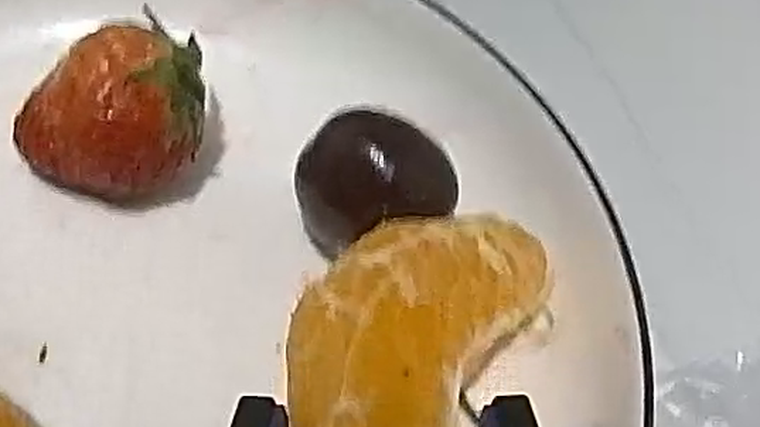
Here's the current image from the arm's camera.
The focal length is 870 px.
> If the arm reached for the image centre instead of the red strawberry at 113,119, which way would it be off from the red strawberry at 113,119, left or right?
right
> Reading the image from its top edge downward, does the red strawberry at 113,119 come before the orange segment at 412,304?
yes
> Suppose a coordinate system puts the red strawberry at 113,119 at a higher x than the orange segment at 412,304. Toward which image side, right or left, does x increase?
left
